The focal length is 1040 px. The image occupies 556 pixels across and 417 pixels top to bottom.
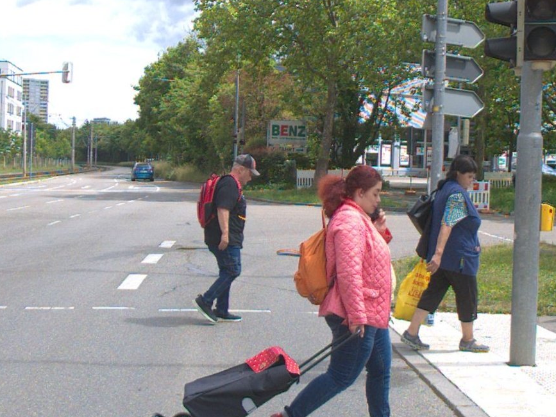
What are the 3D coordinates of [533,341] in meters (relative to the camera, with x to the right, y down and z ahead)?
(2.24, 1.11, 9.21)

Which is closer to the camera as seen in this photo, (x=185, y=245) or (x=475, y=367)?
(x=475, y=367)

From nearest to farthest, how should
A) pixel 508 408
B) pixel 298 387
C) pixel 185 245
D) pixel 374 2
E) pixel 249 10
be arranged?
pixel 298 387, pixel 508 408, pixel 185 245, pixel 374 2, pixel 249 10

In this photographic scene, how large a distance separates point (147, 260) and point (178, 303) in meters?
4.50

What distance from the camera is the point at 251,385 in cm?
518

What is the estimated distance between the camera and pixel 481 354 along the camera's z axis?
27.7 feet

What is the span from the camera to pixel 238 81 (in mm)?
57485

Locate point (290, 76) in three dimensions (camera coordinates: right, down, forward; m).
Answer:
(0.68, -6.60, 54.05)

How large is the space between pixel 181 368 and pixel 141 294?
4.09 meters

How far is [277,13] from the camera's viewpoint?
145 ft

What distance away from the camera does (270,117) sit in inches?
2338

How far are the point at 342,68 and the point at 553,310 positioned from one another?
3617 centimetres

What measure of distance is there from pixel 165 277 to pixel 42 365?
5820 millimetres

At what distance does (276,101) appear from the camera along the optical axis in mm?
59268

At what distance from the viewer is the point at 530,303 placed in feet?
37.4

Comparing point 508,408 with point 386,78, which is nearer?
point 508,408

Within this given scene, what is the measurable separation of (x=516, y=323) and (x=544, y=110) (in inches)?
1834

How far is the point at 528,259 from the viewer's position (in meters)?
16.0

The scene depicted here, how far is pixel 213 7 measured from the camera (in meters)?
45.9

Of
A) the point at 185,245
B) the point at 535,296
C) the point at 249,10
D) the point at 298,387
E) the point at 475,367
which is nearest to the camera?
the point at 298,387

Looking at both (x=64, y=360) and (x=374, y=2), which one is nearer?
(x=64, y=360)

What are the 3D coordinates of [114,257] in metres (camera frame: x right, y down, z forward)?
(-2.57, 0.73, 16.23)

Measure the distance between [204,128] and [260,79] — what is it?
15.4 m
